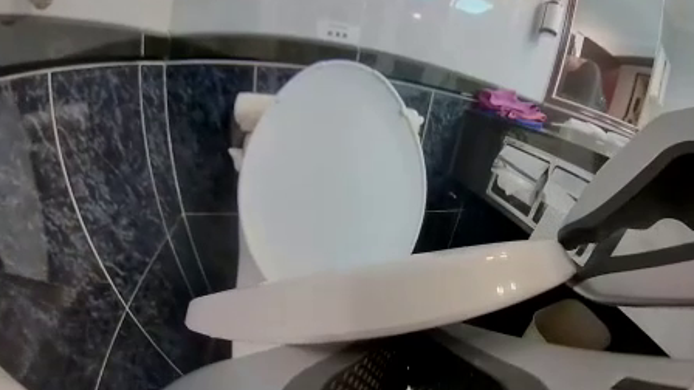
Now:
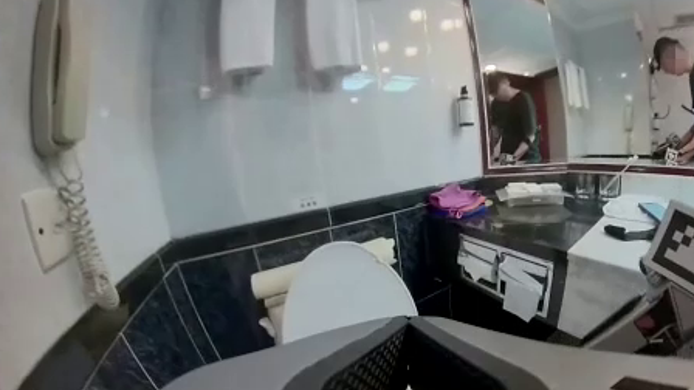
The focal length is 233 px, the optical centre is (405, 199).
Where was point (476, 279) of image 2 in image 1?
[507, 196]
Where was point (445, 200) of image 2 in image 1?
[497, 100]
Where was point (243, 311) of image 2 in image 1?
[220, 142]
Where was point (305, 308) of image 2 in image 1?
[285, 132]
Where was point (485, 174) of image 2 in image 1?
[546, 101]
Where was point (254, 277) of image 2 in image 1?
[241, 96]
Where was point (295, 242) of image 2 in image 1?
hidden
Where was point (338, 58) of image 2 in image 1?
out of view
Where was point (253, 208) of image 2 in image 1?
[271, 18]
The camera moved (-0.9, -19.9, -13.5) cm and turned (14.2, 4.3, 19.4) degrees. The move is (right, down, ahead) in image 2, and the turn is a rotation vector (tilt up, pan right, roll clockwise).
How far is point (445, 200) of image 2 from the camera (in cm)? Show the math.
Match in image 1: (497, 100)
Lens distortion: too large to triangulate
Depth by eye ≈ 84.5 cm
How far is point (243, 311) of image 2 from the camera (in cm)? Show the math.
Match in image 1: (220, 142)
Lens distortion: too large to triangulate
Depth by eye ≈ 58.7 cm
